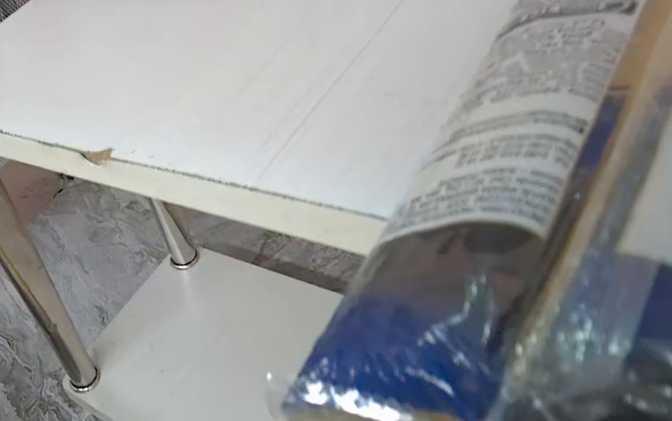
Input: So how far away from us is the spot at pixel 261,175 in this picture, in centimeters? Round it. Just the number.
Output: 21
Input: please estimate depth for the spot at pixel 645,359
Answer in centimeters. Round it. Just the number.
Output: 12
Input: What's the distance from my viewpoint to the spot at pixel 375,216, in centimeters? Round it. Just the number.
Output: 19
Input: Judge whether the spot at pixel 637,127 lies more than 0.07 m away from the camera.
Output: Yes.
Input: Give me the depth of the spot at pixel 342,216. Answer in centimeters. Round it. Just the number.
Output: 19
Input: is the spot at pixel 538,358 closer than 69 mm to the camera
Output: No.
